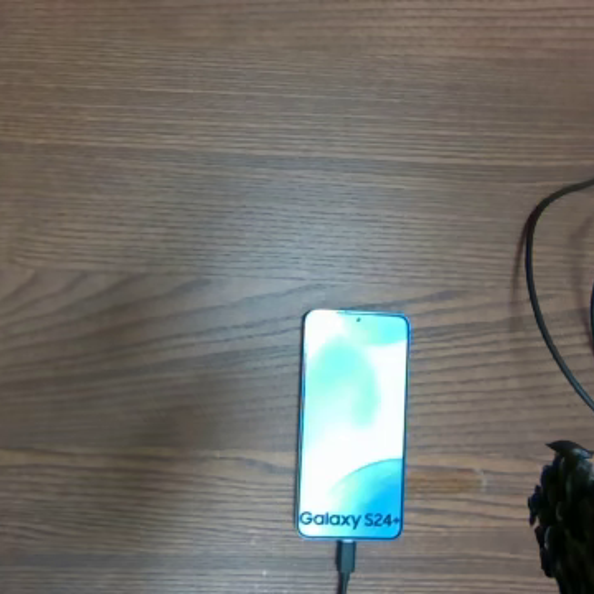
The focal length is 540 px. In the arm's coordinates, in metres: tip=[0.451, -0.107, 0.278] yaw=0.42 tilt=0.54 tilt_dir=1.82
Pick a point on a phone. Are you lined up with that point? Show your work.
Phone: pixel (353, 423)
Where the gripper would land: (203, 375)
Gap right in the picture: about 0.105 m
Gap up in the picture: about -0.033 m
Picture right, in the arm's axes = (cos(yaw), sin(yaw)) = (cos(0.42), sin(0.42)) = (0.913, 0.408)
Picture up, in the arm's axes = (-sin(yaw), cos(yaw)) = (-0.408, 0.913)
Move = gap right * picture right + gap up * picture up = 0.105 * (0.913, 0.408) + (-0.033) * (-0.408, 0.913) = (0.109, 0.013) m
Target = tip + move = (0.451, -0.107) + (0.109, 0.013) = (0.560, -0.094) m
Length of the move = sqrt(0.109^2 + 0.013^2) = 0.110 m
Lined up (within 0.02 m)? 0.110 >= 0.02, so no
